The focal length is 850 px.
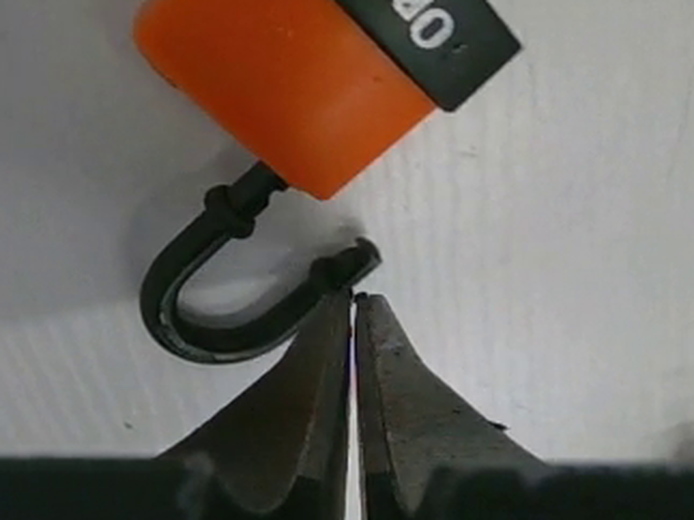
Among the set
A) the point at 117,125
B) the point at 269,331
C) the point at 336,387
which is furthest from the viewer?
the point at 269,331

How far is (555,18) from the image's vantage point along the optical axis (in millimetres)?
146

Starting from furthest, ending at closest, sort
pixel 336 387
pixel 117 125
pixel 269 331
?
pixel 269 331
pixel 117 125
pixel 336 387

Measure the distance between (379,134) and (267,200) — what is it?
1.00 inches

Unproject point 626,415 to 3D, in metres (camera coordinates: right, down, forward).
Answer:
(0.066, 0.037, 0.200)

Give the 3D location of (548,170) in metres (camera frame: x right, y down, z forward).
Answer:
(0.039, -0.017, 0.161)

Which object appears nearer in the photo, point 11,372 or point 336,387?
point 336,387

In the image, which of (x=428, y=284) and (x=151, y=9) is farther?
(x=428, y=284)

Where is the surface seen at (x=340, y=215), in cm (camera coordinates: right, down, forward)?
(-0.1, -0.8, 15.6)

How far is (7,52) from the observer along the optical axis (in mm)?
128

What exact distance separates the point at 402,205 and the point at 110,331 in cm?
5.9

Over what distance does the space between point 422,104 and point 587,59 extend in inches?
1.66

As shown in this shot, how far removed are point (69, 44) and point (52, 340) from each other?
0.181 feet

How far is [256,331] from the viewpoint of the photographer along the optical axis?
0.532 feet

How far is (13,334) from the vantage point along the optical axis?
0.15 meters

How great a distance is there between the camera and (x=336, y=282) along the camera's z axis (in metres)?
0.16

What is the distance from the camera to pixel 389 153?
15.2 cm

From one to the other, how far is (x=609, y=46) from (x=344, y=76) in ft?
0.19

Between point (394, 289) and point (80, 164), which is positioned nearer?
point (80, 164)

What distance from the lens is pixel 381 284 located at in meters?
0.17

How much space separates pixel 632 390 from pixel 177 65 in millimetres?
132

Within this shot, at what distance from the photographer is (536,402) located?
19.1 centimetres

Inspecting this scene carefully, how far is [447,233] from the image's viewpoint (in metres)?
0.16
